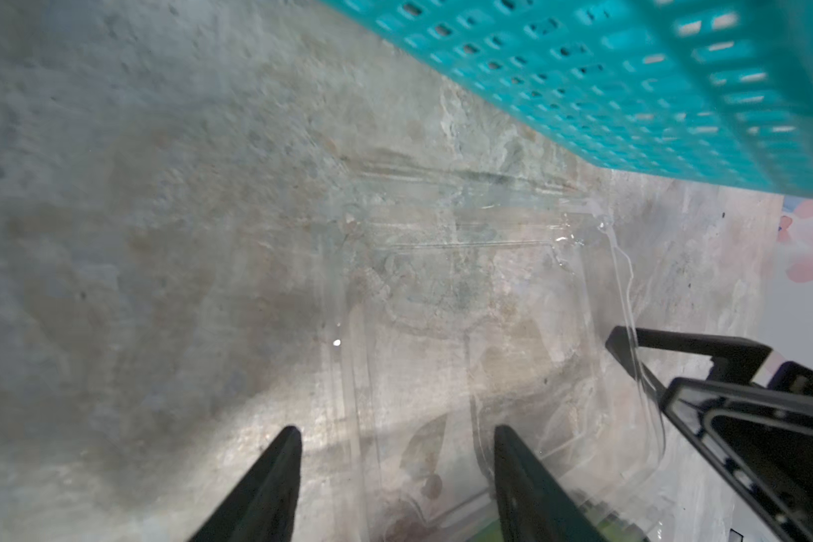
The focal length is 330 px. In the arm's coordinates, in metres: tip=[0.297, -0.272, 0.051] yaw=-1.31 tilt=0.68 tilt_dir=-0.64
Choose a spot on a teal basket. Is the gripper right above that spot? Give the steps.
Teal basket: pixel (693, 61)
Spot straight below the gripper: (348, 386)
Offset right in the picture ≈ 0.045 m
Offset up in the picture ≈ 0.090 m
Picture right, in the arm's axes = (cos(yaw), sin(yaw)) = (cos(-1.31), sin(-1.31)) = (0.258, -0.966)
Picture up, in the arm's axes = (-sin(yaw), cos(yaw)) = (0.966, 0.258)
Move = offset right × picture right + offset up × picture up = 0.045 × (0.258, -0.966) + 0.090 × (0.966, 0.258) = (0.099, -0.020) m
New position = tip + move = (0.297, -0.272) + (0.099, -0.020) = (0.396, -0.292) m
Length of the move = √(0.099² + (-0.020)²) = 0.101 m
Lined up (within 0.02 m)? 0.101 ≥ 0.02, so no
